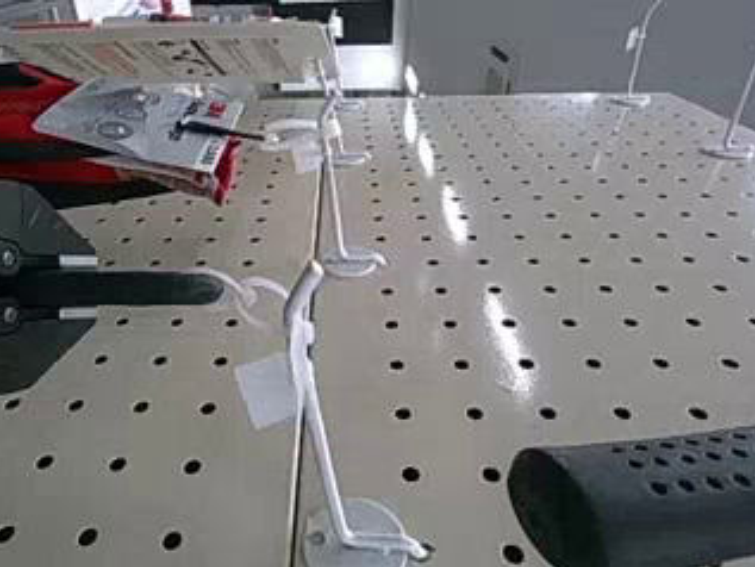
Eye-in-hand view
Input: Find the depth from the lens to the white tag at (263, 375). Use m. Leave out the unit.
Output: 0.126
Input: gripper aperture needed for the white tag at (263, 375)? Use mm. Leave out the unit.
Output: 12
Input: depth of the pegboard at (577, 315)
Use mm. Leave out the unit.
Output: 256
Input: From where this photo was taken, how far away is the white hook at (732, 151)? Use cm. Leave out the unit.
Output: 42.3
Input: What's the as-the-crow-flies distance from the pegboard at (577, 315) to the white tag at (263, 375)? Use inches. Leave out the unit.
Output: 7.7
